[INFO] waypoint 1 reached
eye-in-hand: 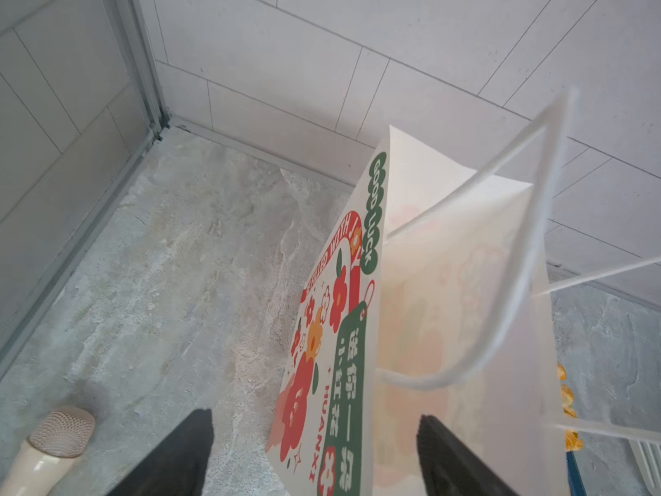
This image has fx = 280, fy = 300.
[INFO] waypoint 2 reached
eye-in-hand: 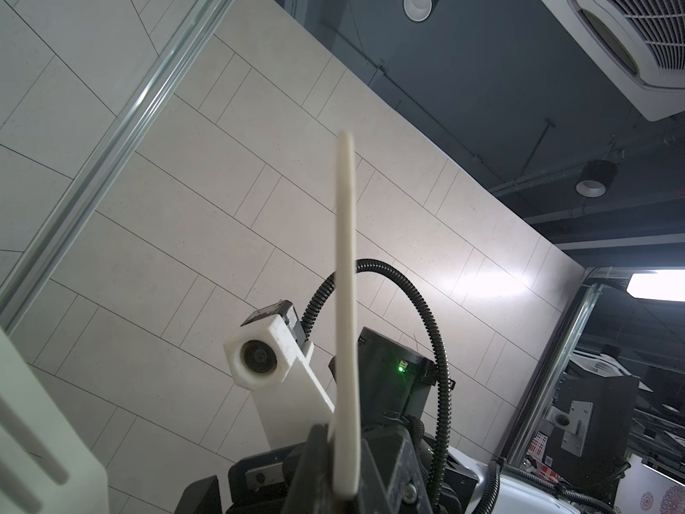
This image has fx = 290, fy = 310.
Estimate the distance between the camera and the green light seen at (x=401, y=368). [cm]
22.1 cm
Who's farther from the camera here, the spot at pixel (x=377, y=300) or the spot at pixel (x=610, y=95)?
the spot at pixel (x=610, y=95)
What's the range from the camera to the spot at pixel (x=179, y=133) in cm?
52.9 cm
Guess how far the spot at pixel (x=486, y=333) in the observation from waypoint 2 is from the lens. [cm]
69.9 cm
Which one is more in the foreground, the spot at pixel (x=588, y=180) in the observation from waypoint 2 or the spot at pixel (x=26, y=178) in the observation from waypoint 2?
the spot at pixel (x=26, y=178) in the observation from waypoint 2
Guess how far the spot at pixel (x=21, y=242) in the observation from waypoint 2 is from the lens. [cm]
41.5 cm
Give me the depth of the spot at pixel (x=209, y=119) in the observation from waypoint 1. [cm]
49.0 cm
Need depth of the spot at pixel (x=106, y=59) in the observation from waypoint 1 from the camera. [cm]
37.1 cm
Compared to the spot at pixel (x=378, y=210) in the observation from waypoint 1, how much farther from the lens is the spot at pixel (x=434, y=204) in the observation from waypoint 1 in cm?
5.3 cm
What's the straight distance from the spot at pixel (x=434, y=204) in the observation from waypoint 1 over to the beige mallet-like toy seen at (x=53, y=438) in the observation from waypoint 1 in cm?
37.9 cm
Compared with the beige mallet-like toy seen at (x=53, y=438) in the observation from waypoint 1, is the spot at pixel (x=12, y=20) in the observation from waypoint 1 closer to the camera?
no
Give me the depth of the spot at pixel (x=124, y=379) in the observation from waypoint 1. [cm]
29.7 cm
